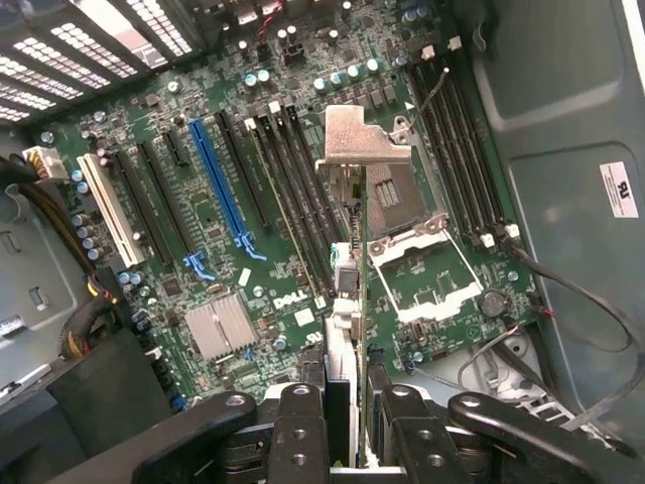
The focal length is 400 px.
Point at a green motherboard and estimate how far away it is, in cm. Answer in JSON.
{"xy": [218, 216], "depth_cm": 30.3}
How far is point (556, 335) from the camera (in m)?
0.322
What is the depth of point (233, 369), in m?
0.319
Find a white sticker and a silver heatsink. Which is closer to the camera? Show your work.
White sticker: at (618, 189), depth ≈ 20.5 cm
Silver heatsink: at (220, 325), depth ≈ 30.4 cm
Comparison: 20.5 < 30.4
Closer to the camera: white sticker
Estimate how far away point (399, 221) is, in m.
0.307
